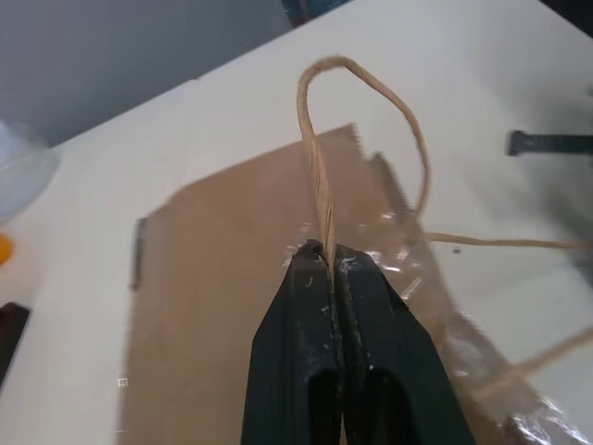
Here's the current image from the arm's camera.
(1) How far apart are the point at (392, 290) and the point at (583, 229) in real space, point to point?
(A) 419 mm
(B) 187 mm
(C) 627 mm
(D) 280 mm
Solution: (B)
(2) I'd like the distance from the camera to the point at (519, 184).
(A) 84 mm
(B) 139 mm
(C) 229 mm
(D) 51 mm
Solution: (C)
(3) Work out how far the point at (342, 381) is from the point at (568, 19).
(A) 387 mm
(B) 628 mm
(C) 1019 mm
Solution: (A)
